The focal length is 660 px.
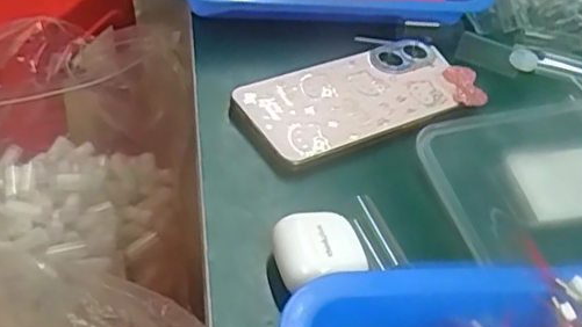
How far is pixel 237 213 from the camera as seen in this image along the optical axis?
1.221 feet

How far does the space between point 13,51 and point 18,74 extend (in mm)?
31

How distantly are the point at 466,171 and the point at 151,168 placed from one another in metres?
0.593

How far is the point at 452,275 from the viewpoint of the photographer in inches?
12.53

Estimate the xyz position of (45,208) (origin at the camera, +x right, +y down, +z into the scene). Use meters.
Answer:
(-0.273, 0.050, 0.742)

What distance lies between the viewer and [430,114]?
0.442 meters

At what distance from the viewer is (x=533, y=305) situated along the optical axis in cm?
31.9

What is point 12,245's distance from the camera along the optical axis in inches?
27.61

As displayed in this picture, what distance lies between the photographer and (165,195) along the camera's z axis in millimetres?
868

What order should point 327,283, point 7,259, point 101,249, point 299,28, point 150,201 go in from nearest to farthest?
point 327,283 → point 299,28 → point 7,259 → point 101,249 → point 150,201

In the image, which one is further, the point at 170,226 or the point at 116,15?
the point at 116,15

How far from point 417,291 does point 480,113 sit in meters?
0.180

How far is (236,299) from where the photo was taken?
330mm

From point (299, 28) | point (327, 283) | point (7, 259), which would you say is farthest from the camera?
point (7, 259)

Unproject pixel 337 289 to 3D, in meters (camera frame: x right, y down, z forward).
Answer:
(0.021, 0.057, 0.300)

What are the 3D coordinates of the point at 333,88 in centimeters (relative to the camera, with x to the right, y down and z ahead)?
(2.9, -5.0, 44.6)

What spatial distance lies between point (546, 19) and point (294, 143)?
0.928 feet

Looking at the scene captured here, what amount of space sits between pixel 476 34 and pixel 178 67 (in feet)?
1.361

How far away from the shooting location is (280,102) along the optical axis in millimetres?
426

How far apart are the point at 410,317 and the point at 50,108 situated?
726mm

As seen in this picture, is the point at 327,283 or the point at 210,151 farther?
the point at 210,151

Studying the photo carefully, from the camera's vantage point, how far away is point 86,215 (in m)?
0.767

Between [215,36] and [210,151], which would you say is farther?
[215,36]
